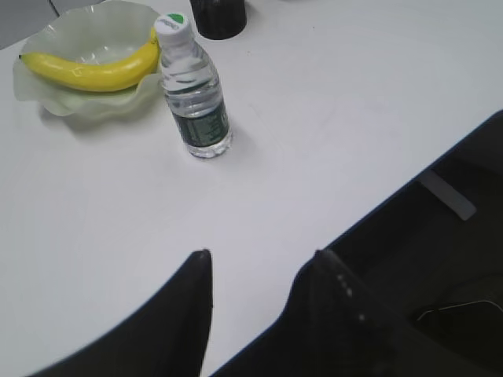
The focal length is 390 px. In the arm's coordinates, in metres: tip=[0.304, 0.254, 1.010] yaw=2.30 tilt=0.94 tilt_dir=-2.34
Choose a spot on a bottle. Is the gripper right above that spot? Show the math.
Bottle: pixel (191, 82)
Spot straight below the gripper: (281, 372)
Gap right in the picture: about -0.075 m
Gap up in the picture: about 0.234 m
Picture right, in the arm's axes = (cos(yaw), sin(yaw)) = (cos(2.30), sin(2.30)) = (-0.666, 0.746)
Picture up, in the arm's axes = (-sin(yaw), cos(yaw)) = (-0.746, -0.666)
Move = gap right * picture right + gap up * picture up = -0.075 * (-0.666, 0.746) + 0.234 * (-0.746, -0.666) = (-0.125, -0.212) m
Target = tip + move = (0.304, 0.254) + (-0.125, -0.212) = (0.179, 0.042) m
Distance to move = sqrt((-0.125)^2 + (-0.212)^2) = 0.246 m
Lined up (within 0.02 m)? 0.246 >= 0.02, so no
